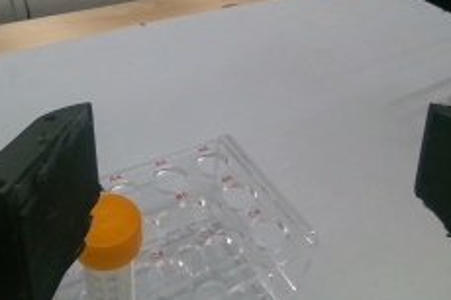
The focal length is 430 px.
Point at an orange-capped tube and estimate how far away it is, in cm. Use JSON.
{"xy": [114, 236], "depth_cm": 12.3}
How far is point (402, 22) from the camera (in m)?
0.55
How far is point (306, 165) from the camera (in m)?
0.33
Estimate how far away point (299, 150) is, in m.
0.34
